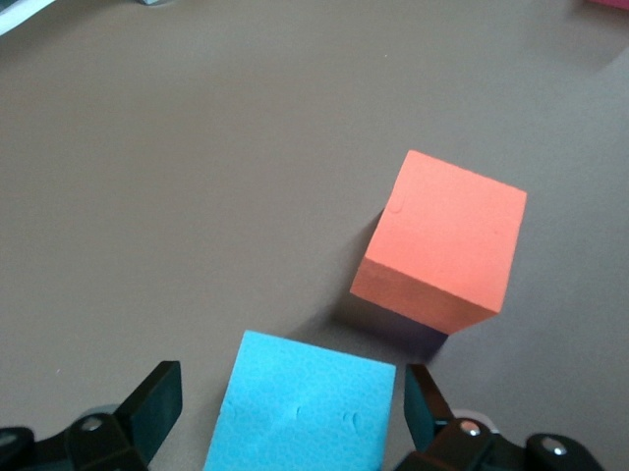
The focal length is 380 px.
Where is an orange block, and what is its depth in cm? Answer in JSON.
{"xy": [442, 245], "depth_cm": 16.4}
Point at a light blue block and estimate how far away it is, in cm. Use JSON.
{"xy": [306, 408], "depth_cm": 13.6}
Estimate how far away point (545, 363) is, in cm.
20.4
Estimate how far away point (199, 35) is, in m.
0.29
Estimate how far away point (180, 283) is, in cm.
21.7
